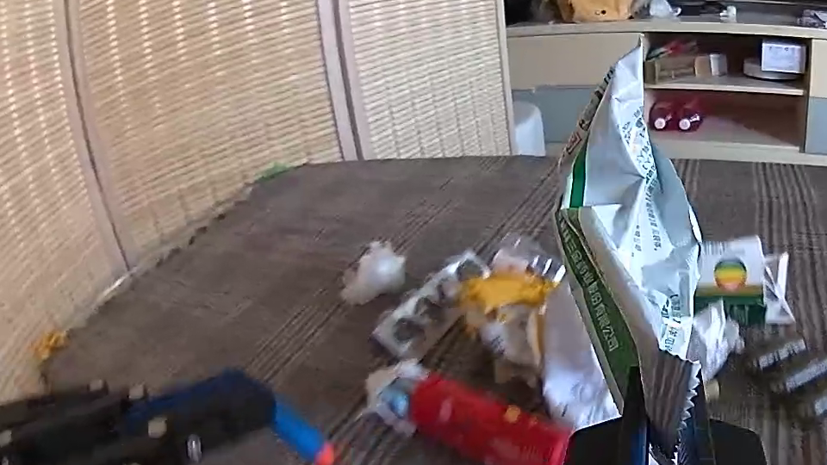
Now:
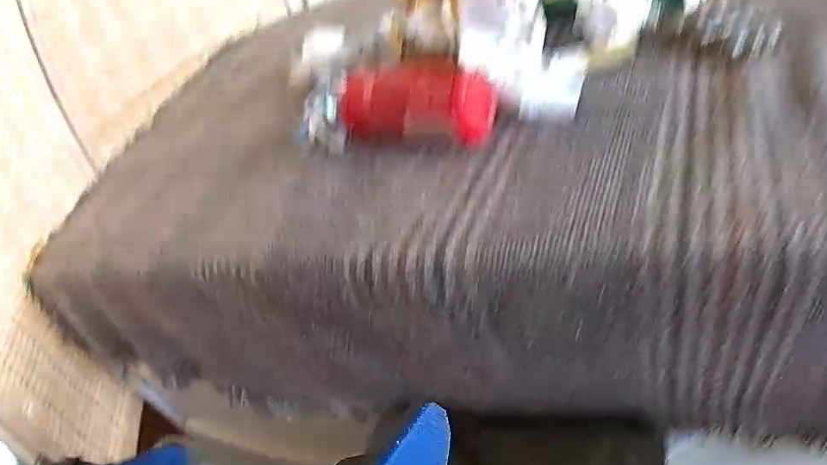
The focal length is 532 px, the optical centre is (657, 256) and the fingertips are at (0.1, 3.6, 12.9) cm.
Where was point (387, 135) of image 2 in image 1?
[464, 456]
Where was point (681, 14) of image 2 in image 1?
[762, 323]
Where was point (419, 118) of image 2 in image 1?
out of view
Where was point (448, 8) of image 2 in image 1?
[534, 333]
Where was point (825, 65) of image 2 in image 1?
out of view
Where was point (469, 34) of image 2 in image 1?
[556, 374]
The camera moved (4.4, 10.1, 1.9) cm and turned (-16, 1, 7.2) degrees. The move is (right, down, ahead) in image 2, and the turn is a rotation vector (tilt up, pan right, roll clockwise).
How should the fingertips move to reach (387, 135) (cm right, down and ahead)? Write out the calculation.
In image 1: (464, 456)
Lens distortion: too large to triangulate
Depth ~ 23.7 cm
Right of the camera ~ -13.5 cm
Down from the camera ~ -6.1 cm
Offset = (right, down, depth) - fingertips = (-13.5, -6.1, 23.7) - (0.1, 3.6, 12.9) = (-13.6, -9.7, 10.8) cm
Would the fingertips close on that exact spot? no
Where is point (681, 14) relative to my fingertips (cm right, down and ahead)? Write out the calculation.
In image 1: (762, 323)
Lens distortion: too large to triangulate
Depth ~ 28.6 cm
Right of the camera ~ 1.4 cm
Down from the camera ~ -14.1 cm
Offset = (right, down, depth) - fingertips = (1.4, -14.1, 28.6) - (0.1, 3.6, 12.9) = (1.3, -17.7, 15.7) cm
Would the fingertips close on that exact spot? no
